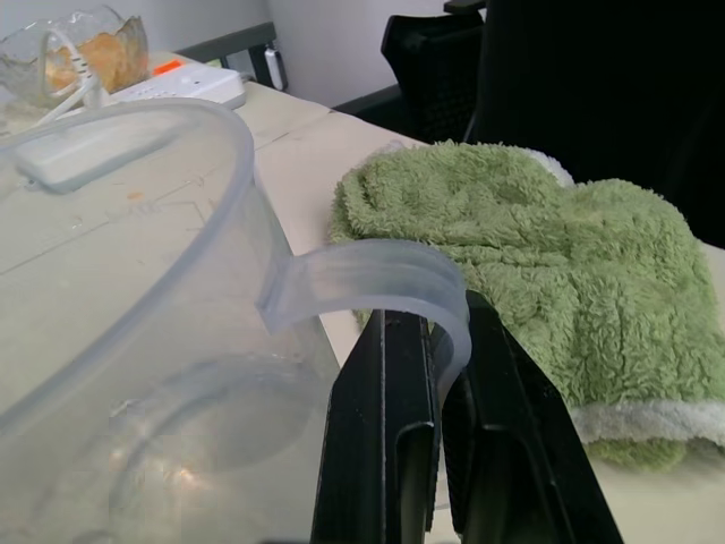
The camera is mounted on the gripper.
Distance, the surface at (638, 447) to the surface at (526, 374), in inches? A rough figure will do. 4 inches
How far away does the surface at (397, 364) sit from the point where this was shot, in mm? 66 millimetres
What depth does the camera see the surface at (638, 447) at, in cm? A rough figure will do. 13 centimetres
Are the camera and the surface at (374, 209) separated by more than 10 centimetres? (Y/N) Y
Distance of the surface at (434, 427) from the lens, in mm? 59 millimetres
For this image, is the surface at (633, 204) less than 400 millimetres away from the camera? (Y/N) Y
